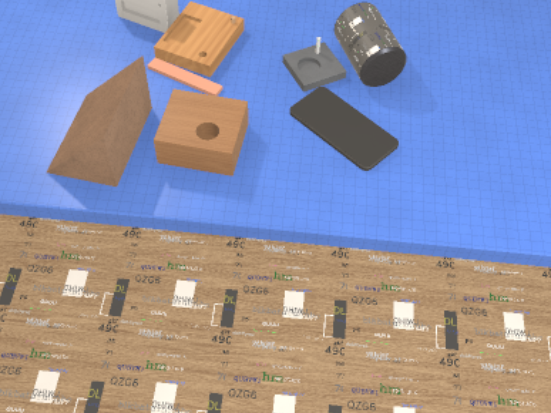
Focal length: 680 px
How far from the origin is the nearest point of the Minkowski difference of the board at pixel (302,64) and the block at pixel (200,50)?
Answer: about 3 inches
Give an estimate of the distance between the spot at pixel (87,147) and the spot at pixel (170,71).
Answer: about 9 inches
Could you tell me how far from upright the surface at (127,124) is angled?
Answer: about 0°
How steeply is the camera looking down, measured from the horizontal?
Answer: about 54°
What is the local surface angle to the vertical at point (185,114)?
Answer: about 90°
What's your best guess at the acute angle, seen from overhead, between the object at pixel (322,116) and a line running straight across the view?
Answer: about 45°
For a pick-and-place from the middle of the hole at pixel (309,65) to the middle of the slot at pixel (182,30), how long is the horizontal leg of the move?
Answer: about 8 inches
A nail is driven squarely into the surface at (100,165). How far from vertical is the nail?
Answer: about 90°
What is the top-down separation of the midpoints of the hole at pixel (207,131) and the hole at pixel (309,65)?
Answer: about 9 inches
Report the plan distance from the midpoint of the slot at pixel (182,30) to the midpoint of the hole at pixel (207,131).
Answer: about 9 inches
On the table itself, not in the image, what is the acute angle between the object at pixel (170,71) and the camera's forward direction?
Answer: about 64°
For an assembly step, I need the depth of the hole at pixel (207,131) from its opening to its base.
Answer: about 1 inch
